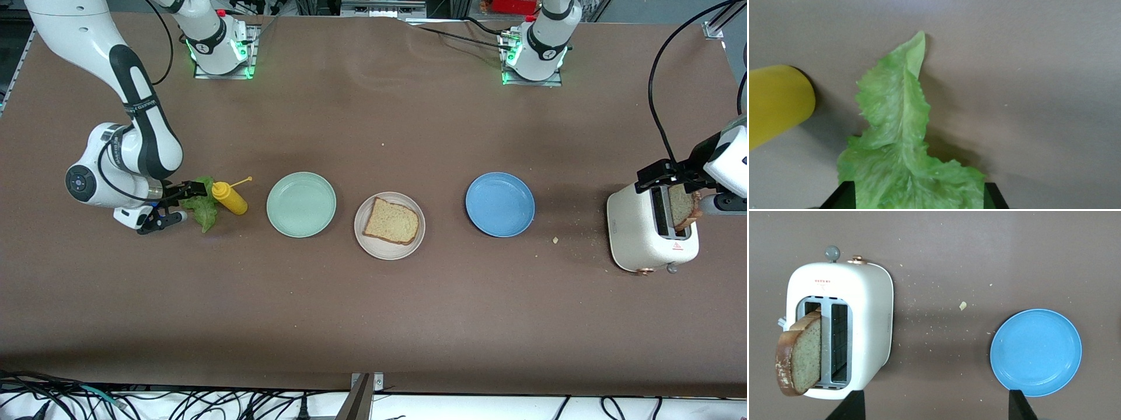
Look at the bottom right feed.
alignment offset from the gripper's centerline to the white toaster seen at (x=844, y=300):
left by 15.5 centimetres and up by 4.7 centimetres
fingertip plane to the white toaster seen at (x=844, y=300):
21.2 centimetres
lateral correction for the blue plate seen at (x=1036, y=352):
right
the blue plate seen at (x=1036, y=352) distance to camera:
54.2 centimetres
